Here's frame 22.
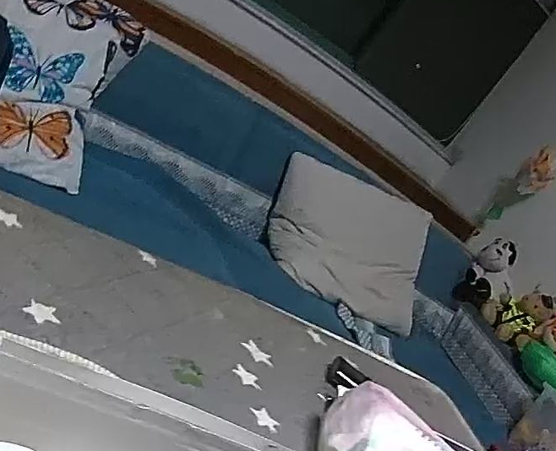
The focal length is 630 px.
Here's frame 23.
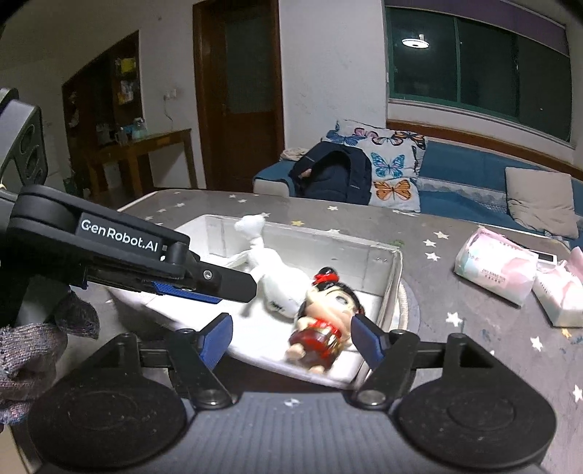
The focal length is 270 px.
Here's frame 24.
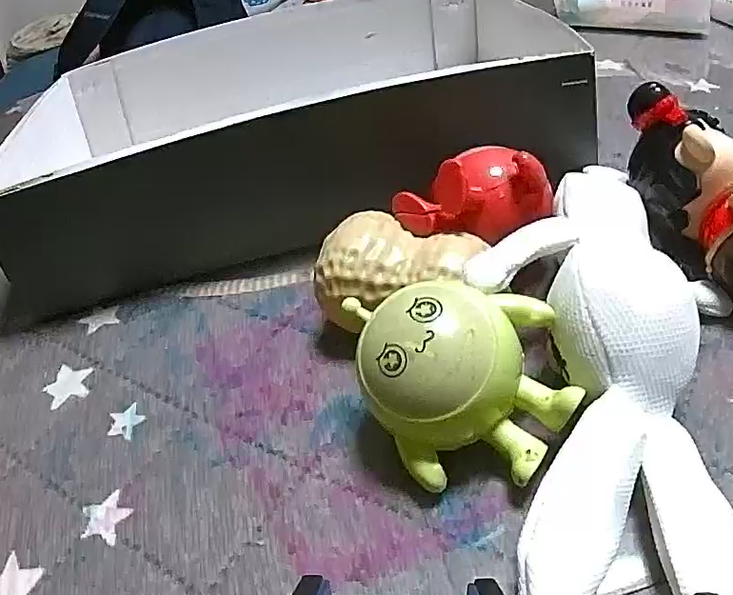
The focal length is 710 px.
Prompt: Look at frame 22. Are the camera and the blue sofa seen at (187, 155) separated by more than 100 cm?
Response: yes

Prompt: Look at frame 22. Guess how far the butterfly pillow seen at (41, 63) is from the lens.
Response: about 140 cm

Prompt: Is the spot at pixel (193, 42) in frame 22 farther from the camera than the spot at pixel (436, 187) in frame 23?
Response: yes

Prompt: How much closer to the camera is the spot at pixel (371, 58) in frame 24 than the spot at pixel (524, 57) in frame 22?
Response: 253 cm

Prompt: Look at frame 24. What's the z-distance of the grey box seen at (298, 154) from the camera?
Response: about 29 cm

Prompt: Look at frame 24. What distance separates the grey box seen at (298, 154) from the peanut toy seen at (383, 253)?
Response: about 6 cm

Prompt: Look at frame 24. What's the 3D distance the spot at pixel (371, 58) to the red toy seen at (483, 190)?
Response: about 22 cm

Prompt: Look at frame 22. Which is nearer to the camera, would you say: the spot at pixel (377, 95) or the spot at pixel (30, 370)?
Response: the spot at pixel (30, 370)

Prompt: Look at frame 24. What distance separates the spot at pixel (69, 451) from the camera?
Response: about 26 cm

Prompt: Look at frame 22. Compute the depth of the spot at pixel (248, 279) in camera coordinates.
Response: about 164 cm

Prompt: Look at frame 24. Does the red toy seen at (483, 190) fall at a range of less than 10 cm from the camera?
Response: no

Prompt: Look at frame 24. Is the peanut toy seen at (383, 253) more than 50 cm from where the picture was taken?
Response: no

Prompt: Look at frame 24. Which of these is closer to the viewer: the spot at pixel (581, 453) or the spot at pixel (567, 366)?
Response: the spot at pixel (581, 453)

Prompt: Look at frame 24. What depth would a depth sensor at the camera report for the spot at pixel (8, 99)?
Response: about 125 cm

